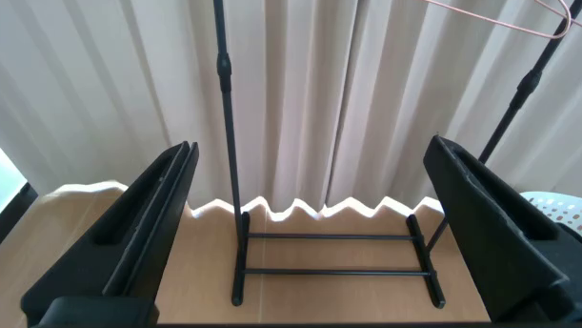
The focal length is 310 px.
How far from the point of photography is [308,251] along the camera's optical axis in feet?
4.357

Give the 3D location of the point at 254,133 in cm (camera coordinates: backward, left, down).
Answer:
(-116.3, 13.6, -11.6)

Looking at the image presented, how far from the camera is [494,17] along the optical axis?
2.859 ft

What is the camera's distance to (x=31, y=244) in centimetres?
131.0

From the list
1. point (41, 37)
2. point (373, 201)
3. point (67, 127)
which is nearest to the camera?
point (41, 37)

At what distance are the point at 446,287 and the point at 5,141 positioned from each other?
187.2 centimetres

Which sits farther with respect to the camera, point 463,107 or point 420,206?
point 420,206

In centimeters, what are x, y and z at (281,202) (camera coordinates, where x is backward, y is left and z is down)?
(-141.2, 4.5, 17.3)

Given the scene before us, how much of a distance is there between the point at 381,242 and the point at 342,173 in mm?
363

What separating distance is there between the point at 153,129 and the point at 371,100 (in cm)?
80.6

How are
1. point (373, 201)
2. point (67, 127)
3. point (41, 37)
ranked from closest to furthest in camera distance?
point (41, 37), point (67, 127), point (373, 201)

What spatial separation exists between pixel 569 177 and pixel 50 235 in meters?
2.291

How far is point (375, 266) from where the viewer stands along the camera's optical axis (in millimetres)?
1287

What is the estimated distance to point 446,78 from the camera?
3.387 feet

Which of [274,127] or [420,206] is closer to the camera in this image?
[274,127]

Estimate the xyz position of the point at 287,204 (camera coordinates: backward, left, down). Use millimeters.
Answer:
(-1440, 20, 185)

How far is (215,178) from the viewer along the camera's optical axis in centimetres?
135.9

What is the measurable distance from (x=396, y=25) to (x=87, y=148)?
1250mm

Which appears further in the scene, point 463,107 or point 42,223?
point 42,223

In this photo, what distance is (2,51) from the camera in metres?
0.980

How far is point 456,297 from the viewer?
1.210m

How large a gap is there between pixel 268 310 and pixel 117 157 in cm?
87.3

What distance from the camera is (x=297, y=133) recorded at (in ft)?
3.829
